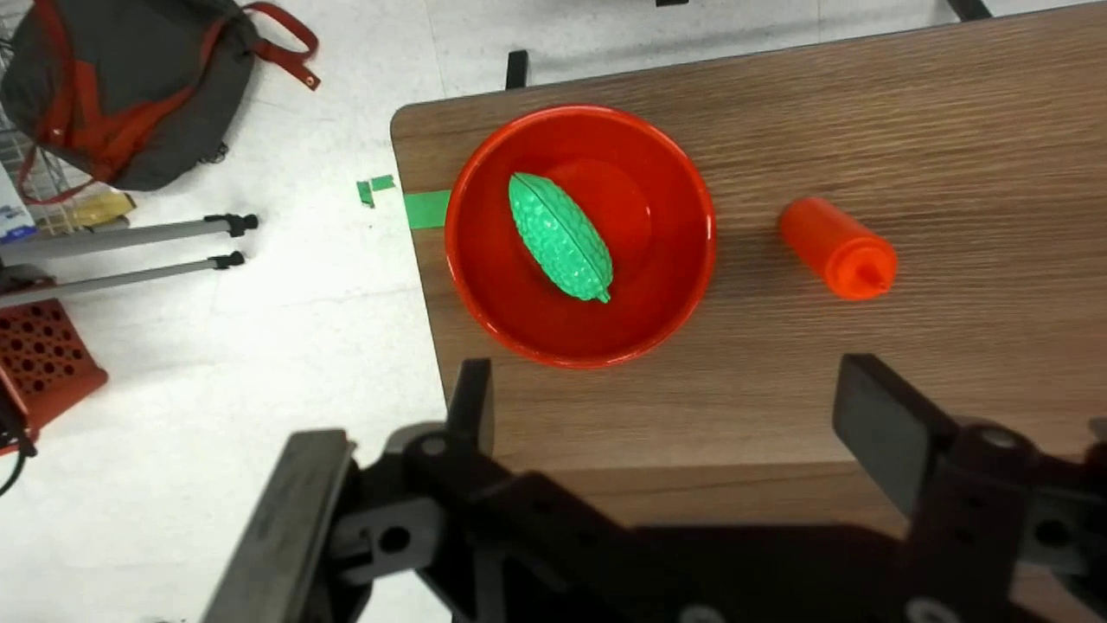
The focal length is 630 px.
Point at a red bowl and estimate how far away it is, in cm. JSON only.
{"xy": [620, 167], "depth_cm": 39.7}
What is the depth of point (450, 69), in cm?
107.4
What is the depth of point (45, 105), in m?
1.05
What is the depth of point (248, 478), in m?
1.42
